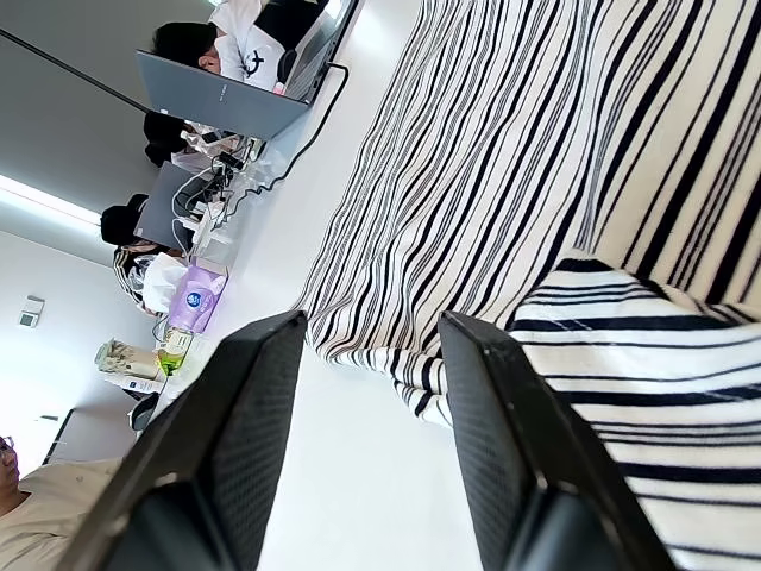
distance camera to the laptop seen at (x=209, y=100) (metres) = 0.64
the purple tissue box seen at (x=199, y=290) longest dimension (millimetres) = 136
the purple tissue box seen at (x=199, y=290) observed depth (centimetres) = 67
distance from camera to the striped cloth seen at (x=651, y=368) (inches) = 4
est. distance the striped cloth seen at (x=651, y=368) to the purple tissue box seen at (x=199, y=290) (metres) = 0.71
